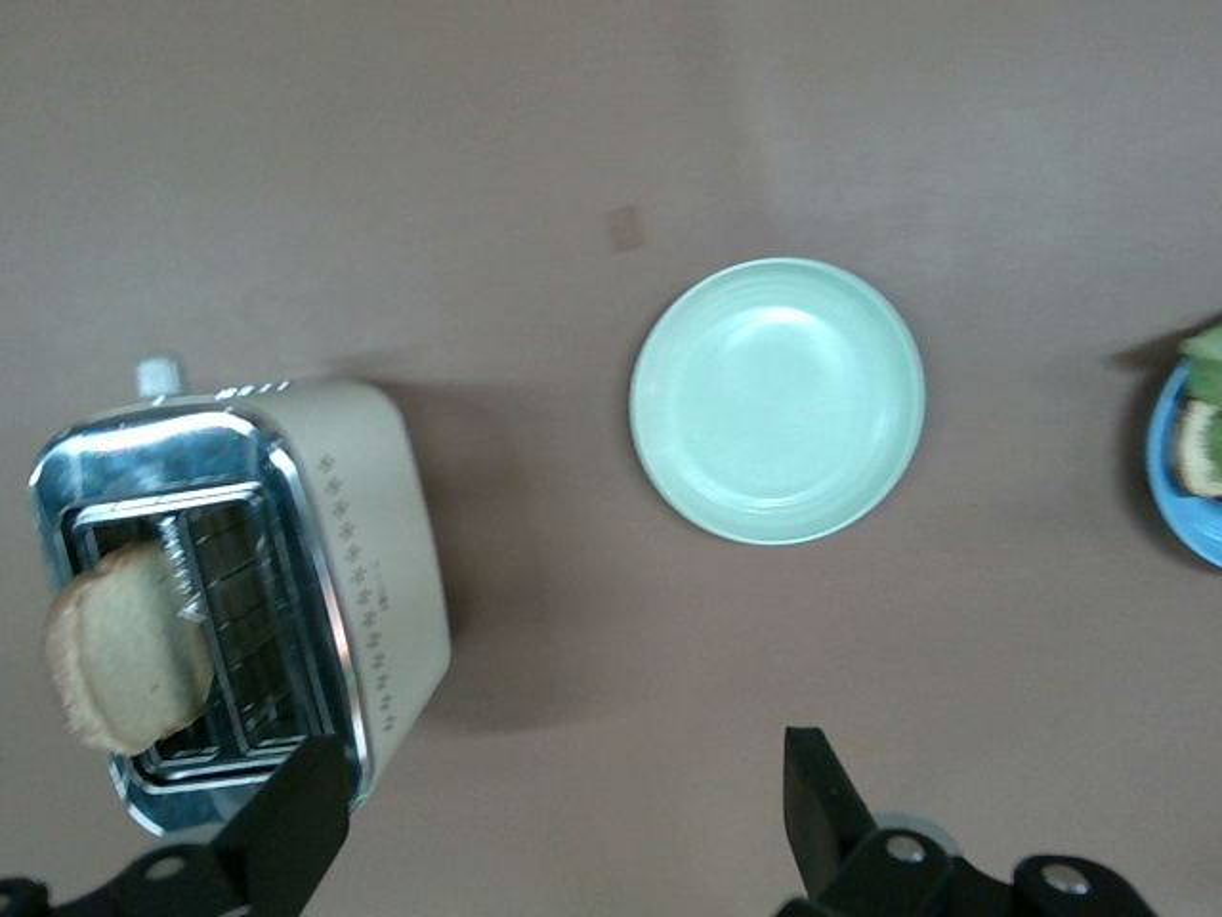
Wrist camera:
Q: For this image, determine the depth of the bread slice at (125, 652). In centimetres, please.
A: 37 centimetres.
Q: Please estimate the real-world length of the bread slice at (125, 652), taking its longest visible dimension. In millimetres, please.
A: 97 millimetres.
